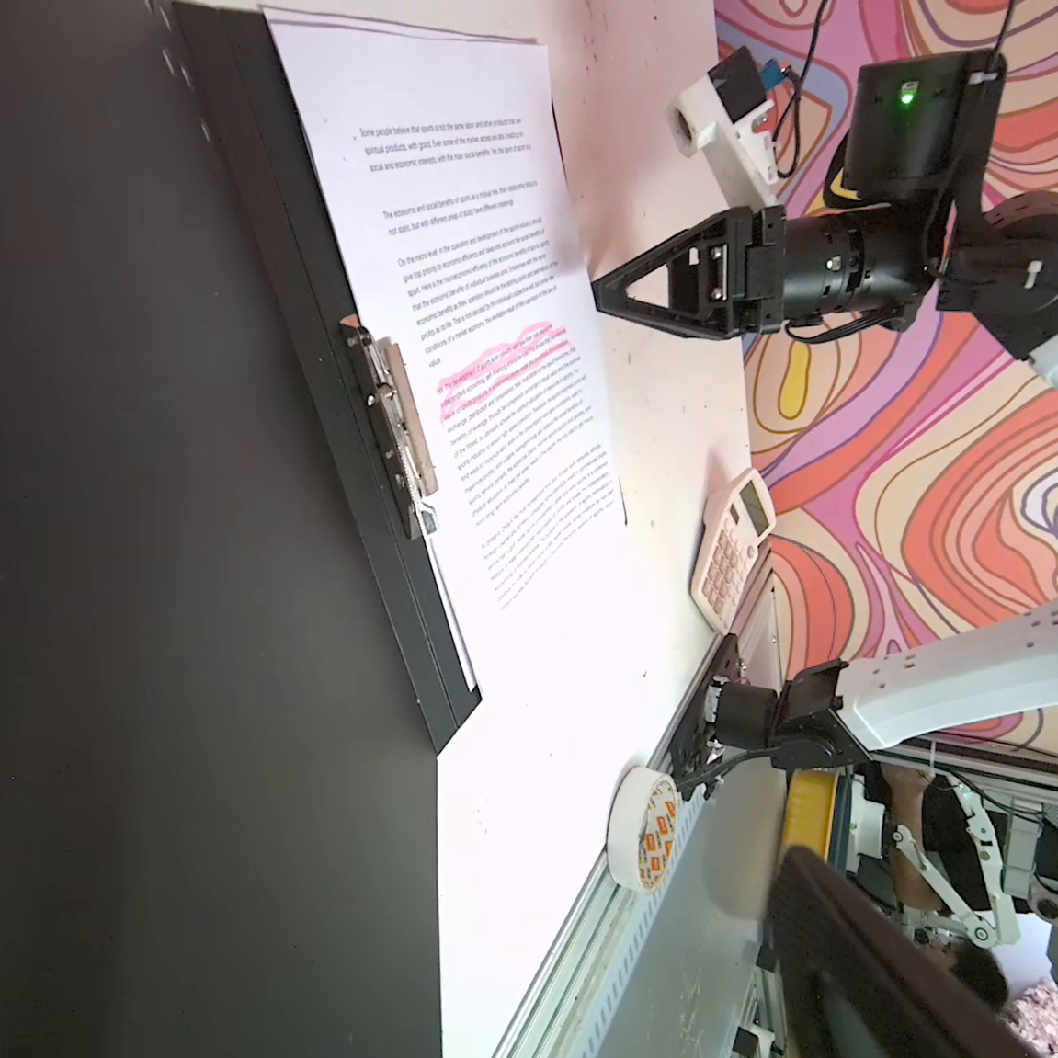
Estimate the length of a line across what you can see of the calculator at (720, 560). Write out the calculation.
Actual span ~ 15.1 cm
Endpoints: (700, 610), (758, 472)
Span in pixels = sqrt((758 - 700)**2 + (610 - 472)**2) = 150 px
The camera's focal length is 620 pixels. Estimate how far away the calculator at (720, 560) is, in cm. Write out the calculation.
Distance = focal length * actual span / span in pixels = 620 * 15.1 / 150 = 62.4 cm
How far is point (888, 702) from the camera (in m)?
0.513
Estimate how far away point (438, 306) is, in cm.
31.3
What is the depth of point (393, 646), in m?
0.294
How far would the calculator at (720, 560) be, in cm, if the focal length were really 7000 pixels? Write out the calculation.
Distance = focal length * actual span / span in pixels = 7000 * 15.1 / 150 = 704.7 cm
